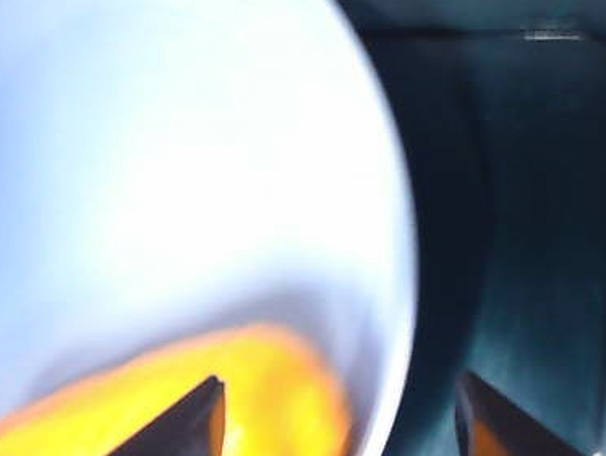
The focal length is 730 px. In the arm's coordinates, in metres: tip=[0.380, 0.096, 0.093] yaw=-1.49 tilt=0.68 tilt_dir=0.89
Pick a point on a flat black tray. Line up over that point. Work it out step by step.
Flat black tray: at (553, 158)
Spot straight below the gripper: (464, 364)
Offset right in the image: about 0.022 m
Offset up in the image: about 0.048 m
Image right, in the arm's axes = (cos(yaw), sin(yaw)) = (cos(-1.49), sin(-1.49)) = (0.081, -0.997)
Image up, in the arm's axes = (-sin(yaw), cos(yaw)) = (0.997, 0.081)
Move = offset right * image right + offset up * image up = 0.022 * (0.081, -0.997) + 0.048 * (0.997, 0.081) = (0.050, -0.018) m
Target = tip + move = (0.380, 0.096) + (0.050, -0.018) = (0.430, 0.078) m
Length of the move = sqrt(0.050^2 + (-0.018)^2) = 0.053 m
Already lined up (within 0.02 m)? 0.053 >= 0.02, so no
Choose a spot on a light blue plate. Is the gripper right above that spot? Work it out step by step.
Light blue plate: at (98, 125)
Spot straight below the gripper: (464, 364)
Offset right in the image: about -0.111 m
Offset up in the image: about 0.066 m
Image right, in the arm's axes = (cos(yaw), sin(yaw)) = (cos(-1.49), sin(-1.49)) = (0.081, -0.997)
Image up, in the arm's axes = (-sin(yaw), cos(yaw)) = (0.997, 0.081)
Move = offset right * image right + offset up * image up = -0.111 * (0.081, -0.997) + 0.066 * (0.997, 0.081) = (0.057, 0.116) m
Target = tip + move = (0.380, 0.096) + (0.057, 0.116) = (0.437, 0.212) m
Length of the move = sqrt(0.057^2 + 0.116^2) = 0.129 m
Lined up (within 0.02 m)? 0.129 >= 0.02, so no
